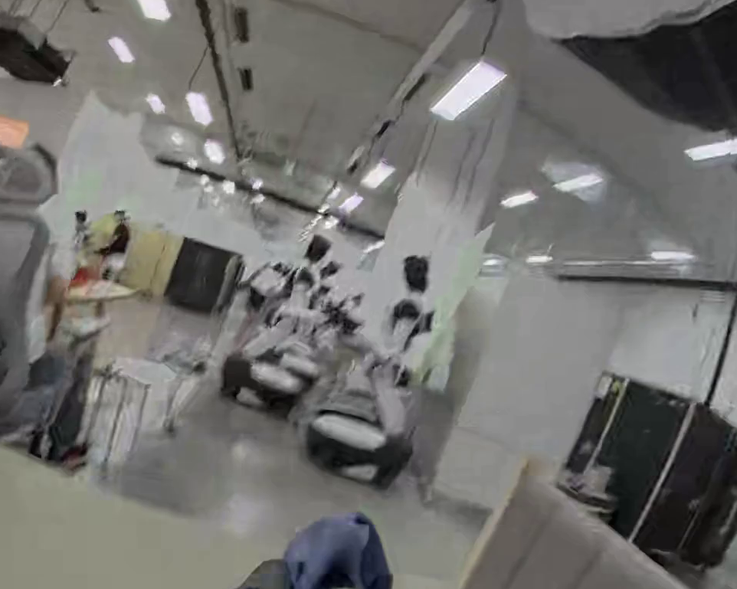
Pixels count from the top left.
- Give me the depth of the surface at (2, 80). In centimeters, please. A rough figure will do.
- Estimated at 482 cm.
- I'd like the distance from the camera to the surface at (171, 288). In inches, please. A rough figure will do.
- Approximately 259 in.
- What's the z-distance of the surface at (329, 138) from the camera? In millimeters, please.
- Close to 7688 mm.
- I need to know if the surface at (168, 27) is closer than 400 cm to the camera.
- no
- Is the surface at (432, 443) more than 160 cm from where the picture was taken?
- yes
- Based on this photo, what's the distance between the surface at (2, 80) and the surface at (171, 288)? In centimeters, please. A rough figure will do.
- Estimated: 467 cm.
